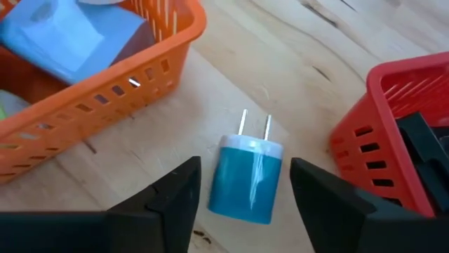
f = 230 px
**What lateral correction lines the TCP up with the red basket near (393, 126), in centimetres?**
4.7 centimetres right

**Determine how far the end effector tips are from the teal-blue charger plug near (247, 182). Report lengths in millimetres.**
7 millimetres

